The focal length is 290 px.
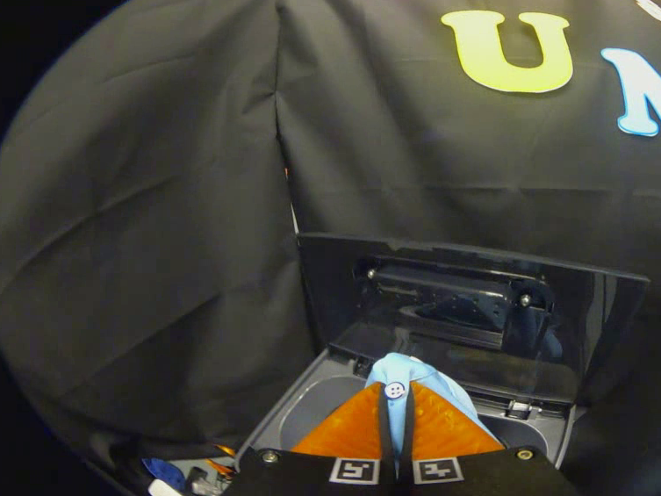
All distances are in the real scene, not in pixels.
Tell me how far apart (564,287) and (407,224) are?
0.588m

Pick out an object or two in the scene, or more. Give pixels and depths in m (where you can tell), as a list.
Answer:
- light blue garment [413,374]
- small grey washing machine [290,414]: 0.331 m

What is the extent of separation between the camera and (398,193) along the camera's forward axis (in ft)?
2.383

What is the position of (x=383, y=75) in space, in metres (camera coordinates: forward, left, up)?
(0.598, -0.098, 0.506)

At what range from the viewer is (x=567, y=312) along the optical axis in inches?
7.06

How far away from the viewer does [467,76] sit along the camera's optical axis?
0.516m

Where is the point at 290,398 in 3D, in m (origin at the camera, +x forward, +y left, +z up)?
(0.352, 0.069, -0.236)

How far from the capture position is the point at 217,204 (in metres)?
0.675

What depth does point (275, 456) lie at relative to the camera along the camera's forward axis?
0.212 ft

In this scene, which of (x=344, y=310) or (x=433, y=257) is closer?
(x=433, y=257)

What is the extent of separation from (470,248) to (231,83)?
29.77 inches

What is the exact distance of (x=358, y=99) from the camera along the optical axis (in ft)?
2.118

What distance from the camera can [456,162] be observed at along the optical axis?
62.3 cm

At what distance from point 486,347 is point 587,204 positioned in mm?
565

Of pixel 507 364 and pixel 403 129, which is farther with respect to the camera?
pixel 403 129

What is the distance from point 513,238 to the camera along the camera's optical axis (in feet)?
2.055

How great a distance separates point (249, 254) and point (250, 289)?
10.7cm

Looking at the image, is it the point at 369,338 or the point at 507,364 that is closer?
the point at 507,364
